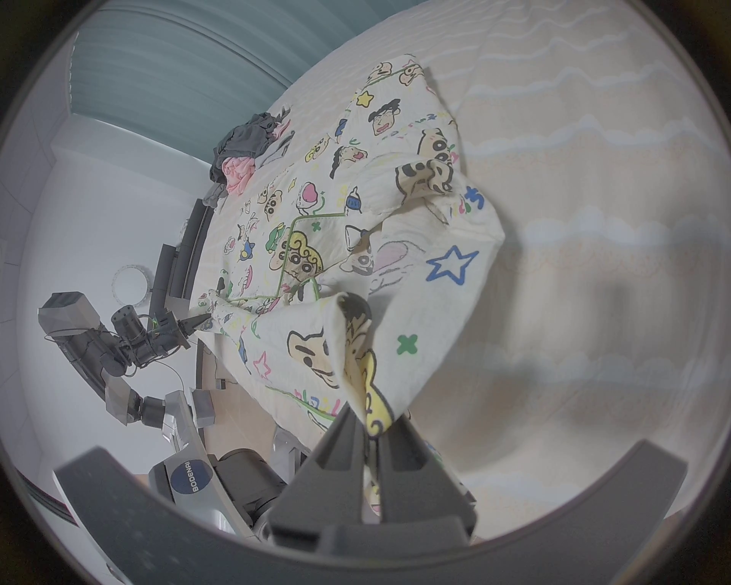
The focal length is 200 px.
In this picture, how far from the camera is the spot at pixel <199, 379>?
approx. 1908 mm
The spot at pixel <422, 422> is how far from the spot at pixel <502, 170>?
approx. 182 mm
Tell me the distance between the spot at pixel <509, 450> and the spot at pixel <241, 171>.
approx. 806 mm
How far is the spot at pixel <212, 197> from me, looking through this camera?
approx. 739 mm
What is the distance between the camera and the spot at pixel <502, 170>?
approx. 108 mm
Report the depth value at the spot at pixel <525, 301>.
approx. 90 mm
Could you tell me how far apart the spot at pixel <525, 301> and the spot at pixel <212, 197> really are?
approx. 1146 mm
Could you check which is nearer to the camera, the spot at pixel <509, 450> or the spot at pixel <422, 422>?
the spot at pixel <509, 450>
